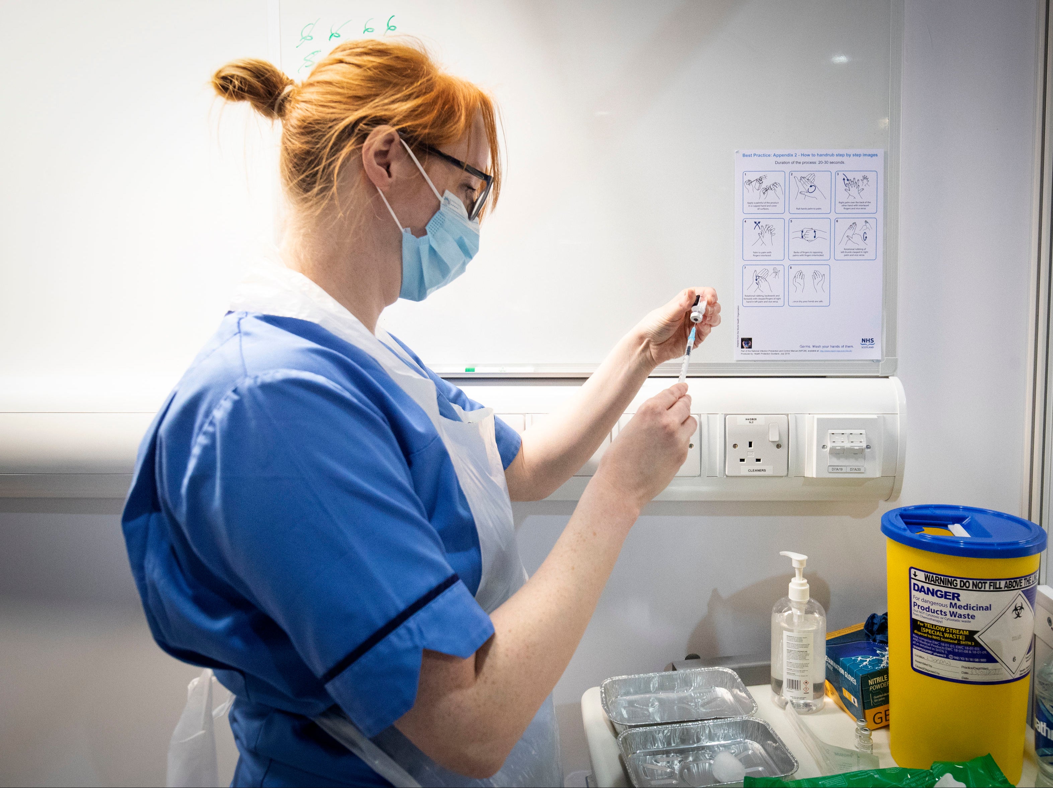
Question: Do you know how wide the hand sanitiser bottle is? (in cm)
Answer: 6.8 centimetres wide.

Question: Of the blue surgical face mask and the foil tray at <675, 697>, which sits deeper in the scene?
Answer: The foil tray is the more distant one.

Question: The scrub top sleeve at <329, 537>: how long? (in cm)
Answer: I make the scrub top sleeve at <329, 537> about 27.7 centimetres.

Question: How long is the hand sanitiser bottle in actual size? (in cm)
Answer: Around 20.4 centimetres long.

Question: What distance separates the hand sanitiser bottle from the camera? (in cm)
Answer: It's roughly 93.9 centimetres from the lens.

